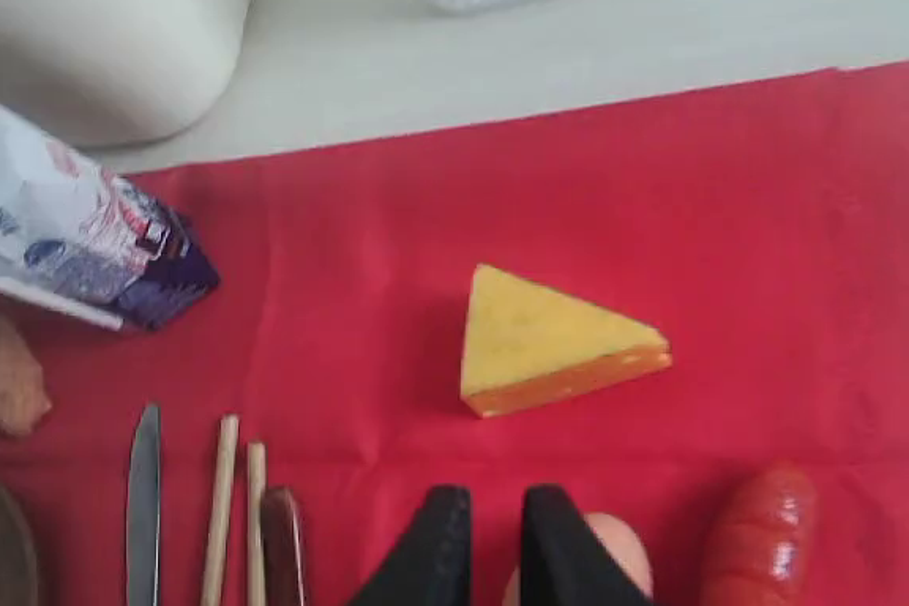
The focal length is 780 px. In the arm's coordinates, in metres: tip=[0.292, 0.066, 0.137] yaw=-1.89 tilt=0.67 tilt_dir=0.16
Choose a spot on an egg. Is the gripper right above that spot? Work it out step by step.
Egg: pixel (632, 548)
Spot straight below the gripper: (644, 527)
Offset right in the image ≈ 0.000 m
Offset up in the image ≈ -0.005 m
Image right, in the arm's axes = (cos(yaw), sin(yaw)) = (cos(-1.89), sin(-1.89)) = (-0.314, -0.949)
Image up, in the arm's axes = (-sin(yaw), cos(yaw)) = (0.949, -0.314)
Move = offset right × image right + offset up × image up = 0.000 × (-0.314, -0.949) + (-0.005) × (0.949, -0.314) = (-0.005, 0.002) m
Target = tip + move = (0.292, 0.066) + (-0.005, 0.002) = (0.287, 0.068) m
Distance to move = √((-0.005)² + 0.002²) = 0.005 m
Lined up (within 0.02 m)? 0.005 < 0.02, so yes
